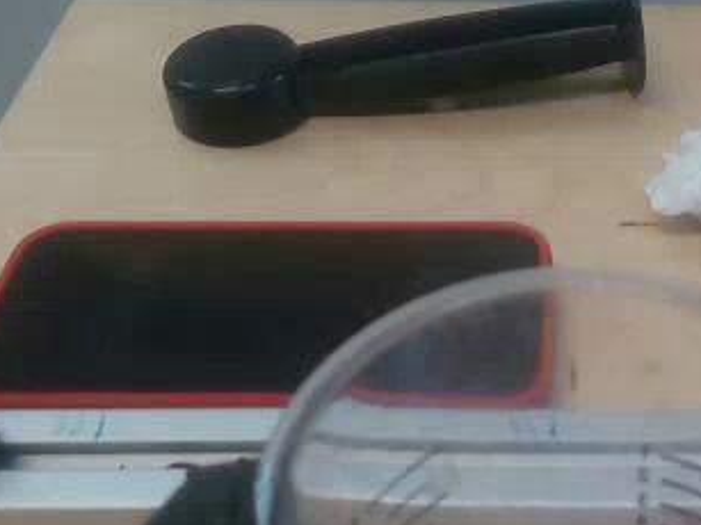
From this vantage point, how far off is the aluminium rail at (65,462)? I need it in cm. 30.8
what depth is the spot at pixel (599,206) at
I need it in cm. 40.7
